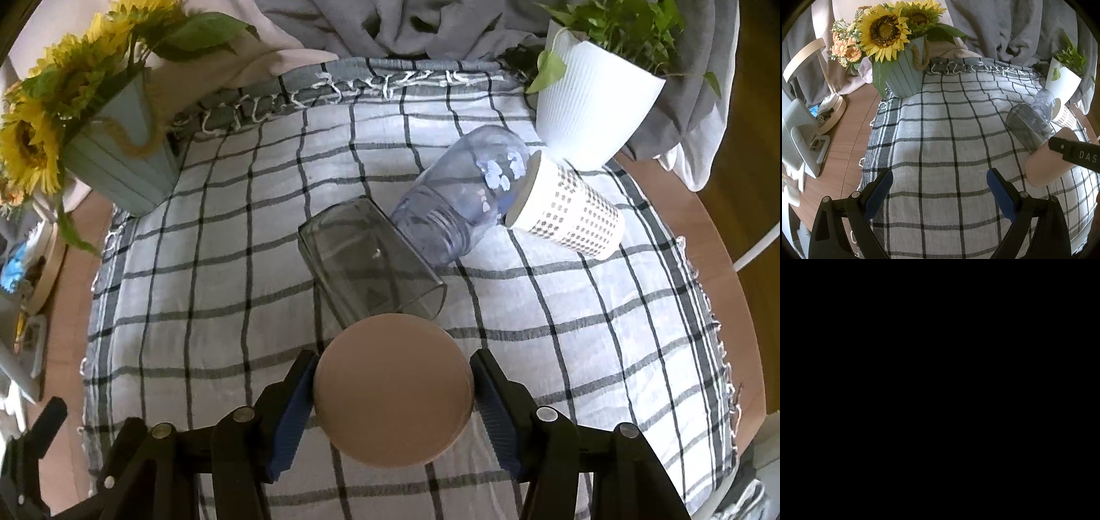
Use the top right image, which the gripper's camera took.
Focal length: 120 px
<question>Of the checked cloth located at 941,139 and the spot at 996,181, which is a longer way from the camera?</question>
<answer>The checked cloth located at 941,139, by depth.</answer>
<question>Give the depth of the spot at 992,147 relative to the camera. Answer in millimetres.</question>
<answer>Somewhere near 219 mm.</answer>
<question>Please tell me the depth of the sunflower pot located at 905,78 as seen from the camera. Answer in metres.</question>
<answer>0.270 m or so.</answer>
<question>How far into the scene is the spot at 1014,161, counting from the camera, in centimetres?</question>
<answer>Estimated at 19.6 cm.</answer>
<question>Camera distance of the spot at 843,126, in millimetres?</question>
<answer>The spot at 843,126 sits about 294 mm away.</answer>
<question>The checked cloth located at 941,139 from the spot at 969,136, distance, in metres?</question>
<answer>Looks like 0.057 m.</answer>
